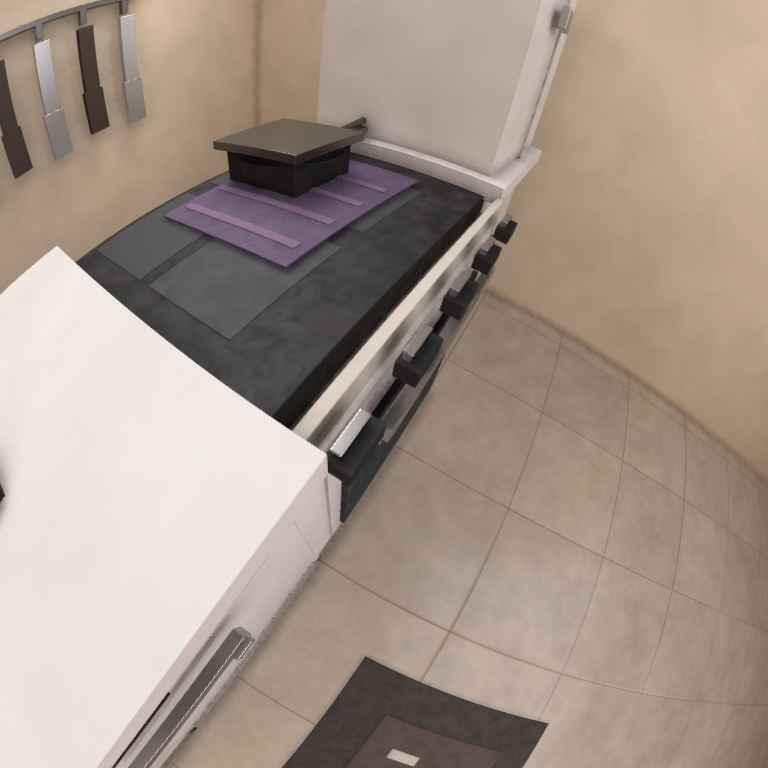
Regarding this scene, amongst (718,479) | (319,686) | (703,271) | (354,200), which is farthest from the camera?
(718,479)

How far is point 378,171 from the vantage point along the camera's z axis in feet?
2.295

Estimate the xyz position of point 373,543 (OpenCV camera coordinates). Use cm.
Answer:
(-3.5, 52.8, 106.5)

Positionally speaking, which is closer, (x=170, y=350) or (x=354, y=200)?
(x=170, y=350)

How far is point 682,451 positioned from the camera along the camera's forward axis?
4.688 feet

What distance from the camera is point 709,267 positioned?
1.029 meters

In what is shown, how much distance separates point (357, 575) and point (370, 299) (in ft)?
2.992

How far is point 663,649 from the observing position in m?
0.831

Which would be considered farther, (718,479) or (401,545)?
(718,479)

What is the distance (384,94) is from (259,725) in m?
1.833

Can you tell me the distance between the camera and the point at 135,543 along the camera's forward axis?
8.35 inches

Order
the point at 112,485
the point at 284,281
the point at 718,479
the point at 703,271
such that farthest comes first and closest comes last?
the point at 718,479 → the point at 703,271 → the point at 284,281 → the point at 112,485

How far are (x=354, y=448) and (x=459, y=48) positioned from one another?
0.840m

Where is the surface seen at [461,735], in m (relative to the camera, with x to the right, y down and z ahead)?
(0.252, 1.141, 0.687)

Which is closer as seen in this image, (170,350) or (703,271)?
(170,350)

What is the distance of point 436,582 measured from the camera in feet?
3.312

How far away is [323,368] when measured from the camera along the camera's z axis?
1.323ft

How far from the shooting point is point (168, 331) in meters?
0.384

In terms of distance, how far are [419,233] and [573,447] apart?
124.2 centimetres

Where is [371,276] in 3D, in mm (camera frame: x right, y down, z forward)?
(-18, -155, 483)

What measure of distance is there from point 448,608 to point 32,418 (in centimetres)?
117.1

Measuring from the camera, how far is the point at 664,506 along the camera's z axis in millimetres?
1233

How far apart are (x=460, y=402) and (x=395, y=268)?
1004 millimetres
